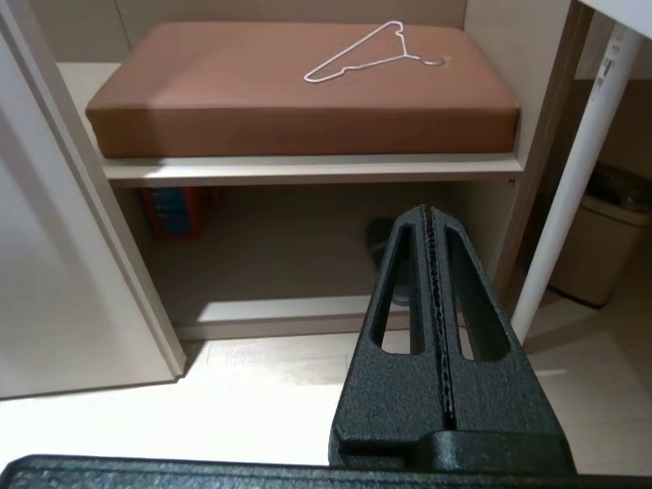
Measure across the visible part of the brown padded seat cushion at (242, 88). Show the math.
Actual span ≈ 67.2 cm
Endpoints: (99, 90), (505, 85)
Span in pixels = √((505 − 99)² + (90 − 85)²) = 406 px
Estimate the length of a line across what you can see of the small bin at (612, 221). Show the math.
Actual span ≈ 32.2 cm
Endpoints: (580, 301), (632, 173)
Span in pixels = √((632 − 580)² + (301 − 173)²) = 138 px
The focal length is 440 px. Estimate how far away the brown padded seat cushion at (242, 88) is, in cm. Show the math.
Distance = focal length × actual span / span in pixels = 440 × 67.2 / 406 = 72.8 cm
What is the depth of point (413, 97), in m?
0.719
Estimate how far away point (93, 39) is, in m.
0.993
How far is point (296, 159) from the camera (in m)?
0.733
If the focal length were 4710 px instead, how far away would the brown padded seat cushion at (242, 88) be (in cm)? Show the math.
Distance = focal length × actual span / span in pixels = 4710 × 67.2 / 406 = 779.6 cm
